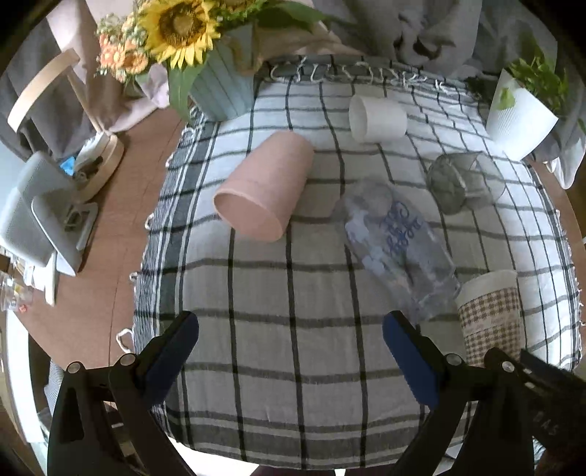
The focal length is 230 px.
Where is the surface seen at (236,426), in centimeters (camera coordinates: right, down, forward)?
(-5.2, 17.1, 16.2)

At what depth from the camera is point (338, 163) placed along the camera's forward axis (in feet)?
0.856

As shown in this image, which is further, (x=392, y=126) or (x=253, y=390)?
(x=392, y=126)

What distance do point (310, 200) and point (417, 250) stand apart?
13.3 centimetres

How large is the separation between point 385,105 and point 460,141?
0.174 m

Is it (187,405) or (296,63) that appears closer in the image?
(187,405)

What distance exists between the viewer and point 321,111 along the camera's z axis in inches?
12.09

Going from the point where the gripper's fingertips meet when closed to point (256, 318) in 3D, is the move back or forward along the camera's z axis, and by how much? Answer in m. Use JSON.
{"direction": "forward", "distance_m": 0.071}

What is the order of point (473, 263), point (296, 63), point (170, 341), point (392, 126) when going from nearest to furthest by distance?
point (170, 341) → point (473, 263) → point (392, 126) → point (296, 63)

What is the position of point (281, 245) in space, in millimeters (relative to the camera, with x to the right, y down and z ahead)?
(-8, -3, 227)

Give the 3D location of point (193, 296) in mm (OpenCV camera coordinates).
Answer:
(-100, 50, 216)

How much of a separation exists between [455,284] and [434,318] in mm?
59

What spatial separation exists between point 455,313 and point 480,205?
0.455 ft

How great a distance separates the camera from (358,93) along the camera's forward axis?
32.3 cm

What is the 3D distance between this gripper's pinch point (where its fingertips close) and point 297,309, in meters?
0.074

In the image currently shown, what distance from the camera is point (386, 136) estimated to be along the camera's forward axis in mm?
245

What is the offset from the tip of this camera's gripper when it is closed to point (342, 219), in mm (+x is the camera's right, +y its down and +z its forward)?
(44, -59, 53)

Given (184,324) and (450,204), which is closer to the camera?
(184,324)

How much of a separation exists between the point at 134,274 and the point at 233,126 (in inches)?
10.38

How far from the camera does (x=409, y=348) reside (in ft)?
0.249

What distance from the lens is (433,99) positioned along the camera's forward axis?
31.1 cm

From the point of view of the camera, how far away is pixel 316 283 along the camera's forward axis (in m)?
0.209

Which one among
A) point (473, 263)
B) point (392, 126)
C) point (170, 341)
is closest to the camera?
point (170, 341)

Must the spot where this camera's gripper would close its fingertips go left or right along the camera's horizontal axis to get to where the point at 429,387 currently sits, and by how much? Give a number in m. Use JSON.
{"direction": "right", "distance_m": 0.049}

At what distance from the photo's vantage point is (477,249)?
0.199 m

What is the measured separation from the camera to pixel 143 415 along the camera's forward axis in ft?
0.131

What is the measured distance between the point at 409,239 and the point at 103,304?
37.0 centimetres
